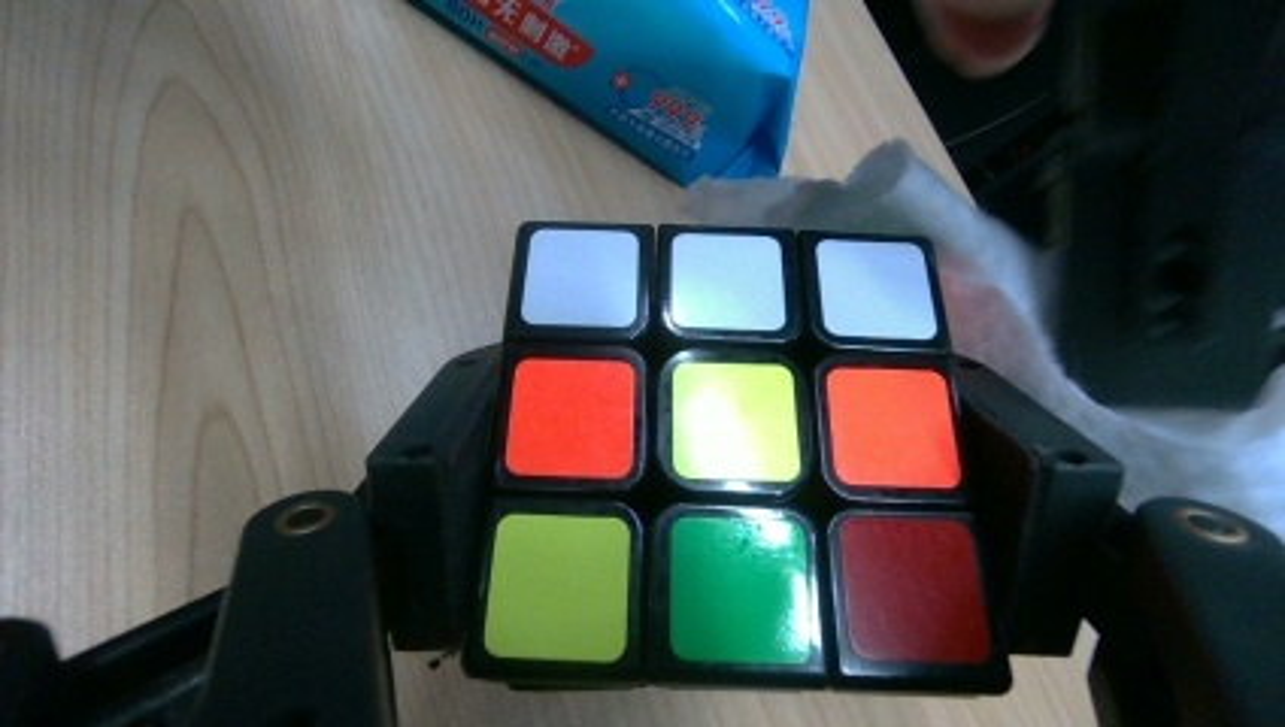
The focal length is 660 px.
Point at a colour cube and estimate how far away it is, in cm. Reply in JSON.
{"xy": [728, 534], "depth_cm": 6.3}
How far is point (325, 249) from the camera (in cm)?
16.6
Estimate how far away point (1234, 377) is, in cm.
8.2
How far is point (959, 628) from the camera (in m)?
0.059
